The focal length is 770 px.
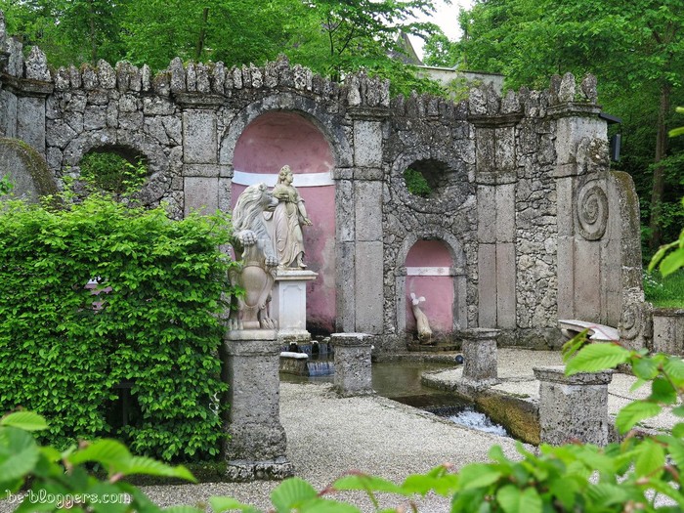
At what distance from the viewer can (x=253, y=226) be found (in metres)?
6.66

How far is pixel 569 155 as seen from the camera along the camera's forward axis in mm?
14164

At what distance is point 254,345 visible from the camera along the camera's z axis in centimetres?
603

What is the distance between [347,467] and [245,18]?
14866 millimetres

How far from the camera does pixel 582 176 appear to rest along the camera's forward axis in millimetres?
13984

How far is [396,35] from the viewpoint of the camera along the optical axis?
20391 mm

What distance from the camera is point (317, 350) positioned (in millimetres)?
13266

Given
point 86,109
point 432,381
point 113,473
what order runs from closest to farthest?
point 113,473 < point 432,381 < point 86,109

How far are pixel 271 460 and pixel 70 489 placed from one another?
4.70 metres

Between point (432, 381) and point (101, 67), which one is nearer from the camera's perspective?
point (432, 381)

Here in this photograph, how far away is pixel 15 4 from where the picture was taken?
20.2 metres

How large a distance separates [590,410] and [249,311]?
3165 mm

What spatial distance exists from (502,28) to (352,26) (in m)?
5.35

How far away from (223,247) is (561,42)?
29.4 feet

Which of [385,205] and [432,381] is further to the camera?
[385,205]

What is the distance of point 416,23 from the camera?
1864 cm

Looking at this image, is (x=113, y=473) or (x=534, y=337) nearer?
(x=113, y=473)

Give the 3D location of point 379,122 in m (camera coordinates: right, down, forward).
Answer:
(0.72, -2.55, 14.62)

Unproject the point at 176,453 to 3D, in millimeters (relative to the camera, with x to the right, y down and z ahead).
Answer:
(-1260, 1502, 5844)

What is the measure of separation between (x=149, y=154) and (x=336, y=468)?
28.0 feet

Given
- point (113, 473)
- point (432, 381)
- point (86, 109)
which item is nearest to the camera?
point (113, 473)

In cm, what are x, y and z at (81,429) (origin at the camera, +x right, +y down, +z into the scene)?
(-190, 126, 561)

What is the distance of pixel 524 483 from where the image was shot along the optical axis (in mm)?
1504
